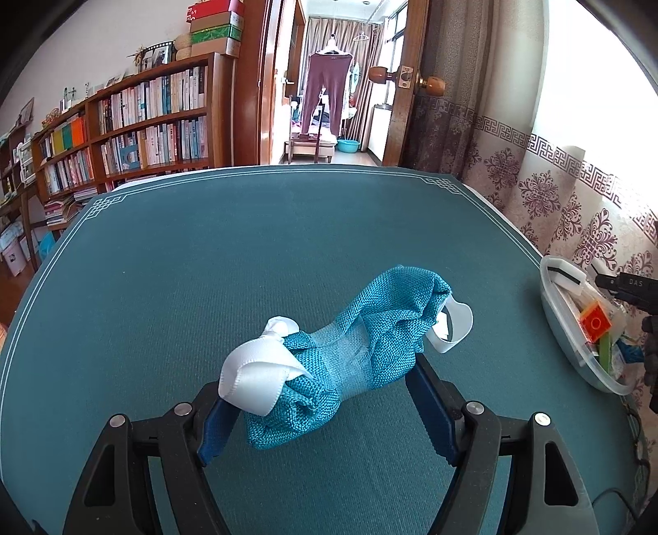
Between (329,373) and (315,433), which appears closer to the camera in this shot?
(329,373)

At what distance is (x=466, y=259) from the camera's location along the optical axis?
270 millimetres

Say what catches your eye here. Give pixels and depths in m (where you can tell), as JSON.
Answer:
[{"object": "bin", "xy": [564, 329]}, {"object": "small orange box", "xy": [594, 323]}, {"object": "green table mat", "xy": [206, 267], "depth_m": 0.213}]

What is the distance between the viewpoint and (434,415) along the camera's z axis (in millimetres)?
78

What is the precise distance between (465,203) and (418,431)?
0.408m

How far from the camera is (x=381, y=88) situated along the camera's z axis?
2968mm

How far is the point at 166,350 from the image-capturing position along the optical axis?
0.151 metres

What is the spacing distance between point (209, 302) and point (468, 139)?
0.869 m

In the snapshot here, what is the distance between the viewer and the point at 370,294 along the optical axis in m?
0.105

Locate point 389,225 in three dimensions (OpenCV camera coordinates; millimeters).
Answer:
(71, -79, 298)

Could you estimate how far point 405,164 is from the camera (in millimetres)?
867

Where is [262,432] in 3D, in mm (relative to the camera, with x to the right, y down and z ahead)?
(-23, 48, 74)

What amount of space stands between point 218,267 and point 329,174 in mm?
268

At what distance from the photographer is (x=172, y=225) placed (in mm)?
255

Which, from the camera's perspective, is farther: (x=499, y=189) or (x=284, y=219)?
(x=499, y=189)

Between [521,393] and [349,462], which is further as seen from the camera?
[521,393]

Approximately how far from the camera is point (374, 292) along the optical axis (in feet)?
0.347

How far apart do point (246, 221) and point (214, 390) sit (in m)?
0.226
